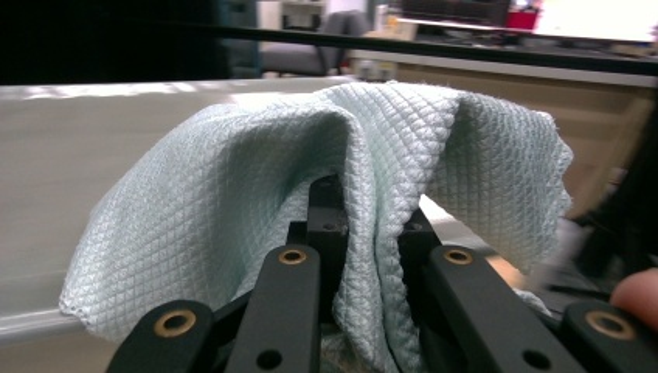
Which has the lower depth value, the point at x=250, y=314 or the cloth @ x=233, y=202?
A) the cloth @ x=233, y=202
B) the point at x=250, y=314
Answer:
B
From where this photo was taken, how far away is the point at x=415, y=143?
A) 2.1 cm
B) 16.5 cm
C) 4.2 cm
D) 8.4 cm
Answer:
D
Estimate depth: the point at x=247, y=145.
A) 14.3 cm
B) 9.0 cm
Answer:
B
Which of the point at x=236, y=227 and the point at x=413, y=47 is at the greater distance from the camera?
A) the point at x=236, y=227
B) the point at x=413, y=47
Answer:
B
